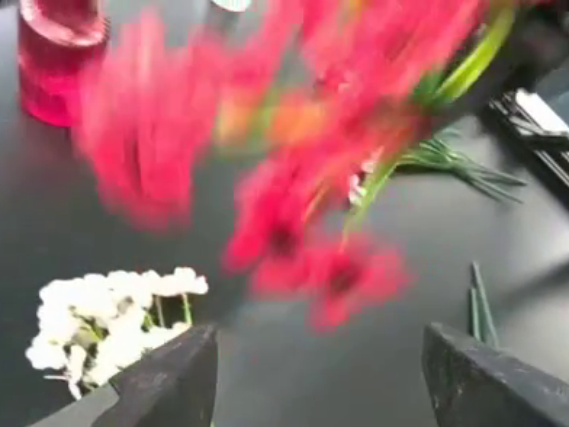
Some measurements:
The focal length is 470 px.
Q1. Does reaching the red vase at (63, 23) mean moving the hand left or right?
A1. left

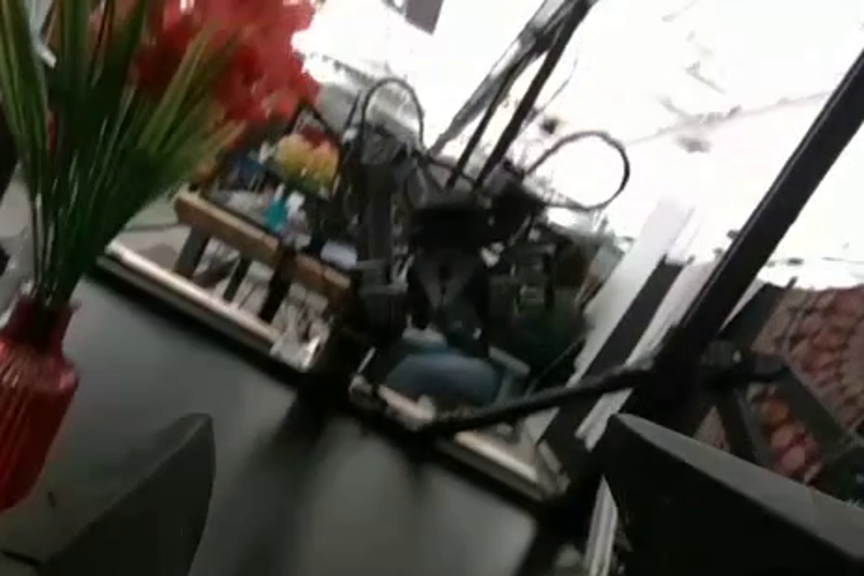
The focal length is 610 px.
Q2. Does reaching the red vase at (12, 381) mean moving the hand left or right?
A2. left

